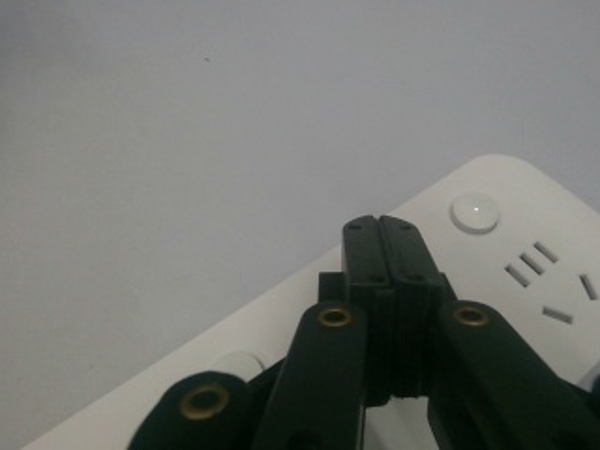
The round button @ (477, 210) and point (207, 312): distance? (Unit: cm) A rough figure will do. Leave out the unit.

10

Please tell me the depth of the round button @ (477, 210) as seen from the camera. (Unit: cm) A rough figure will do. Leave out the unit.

12

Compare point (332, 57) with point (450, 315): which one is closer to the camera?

point (450, 315)

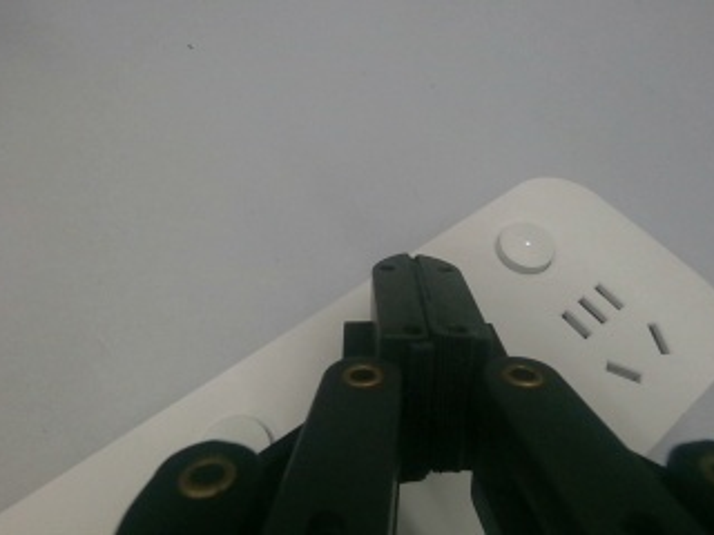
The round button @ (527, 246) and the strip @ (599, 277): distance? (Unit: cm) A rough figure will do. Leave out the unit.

2

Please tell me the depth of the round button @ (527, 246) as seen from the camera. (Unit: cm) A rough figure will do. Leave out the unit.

12

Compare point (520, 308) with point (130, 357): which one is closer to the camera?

point (520, 308)

